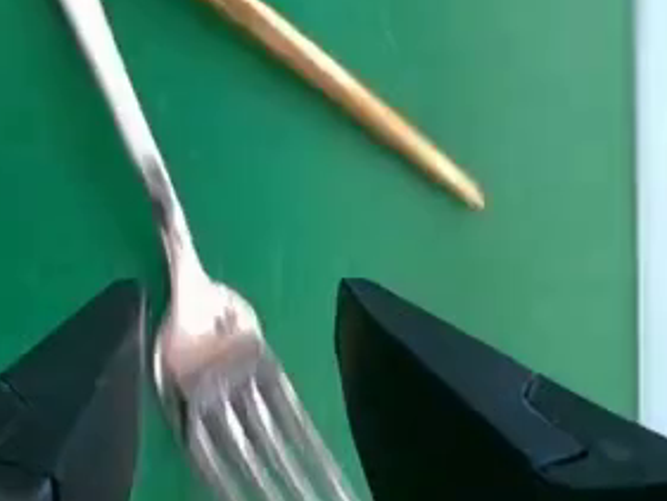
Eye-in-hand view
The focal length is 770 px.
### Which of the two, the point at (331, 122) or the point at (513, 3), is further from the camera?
the point at (513, 3)

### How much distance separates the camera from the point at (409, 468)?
~8.9 cm

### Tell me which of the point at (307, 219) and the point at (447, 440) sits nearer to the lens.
the point at (447, 440)

